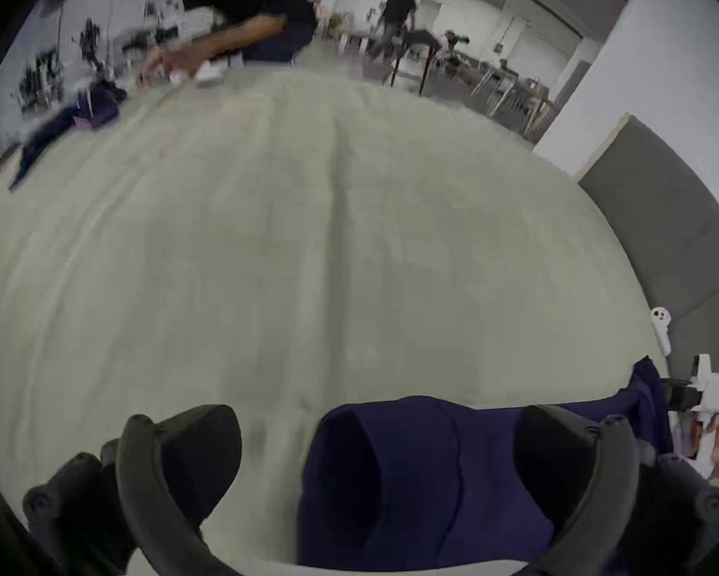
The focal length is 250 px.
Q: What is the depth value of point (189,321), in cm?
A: 13.8 cm
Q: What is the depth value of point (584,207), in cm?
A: 50.2 cm
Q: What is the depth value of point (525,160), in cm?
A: 50.1 cm
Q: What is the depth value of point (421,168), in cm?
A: 29.6 cm
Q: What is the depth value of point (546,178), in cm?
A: 48.5 cm
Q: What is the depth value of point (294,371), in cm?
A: 14.2 cm
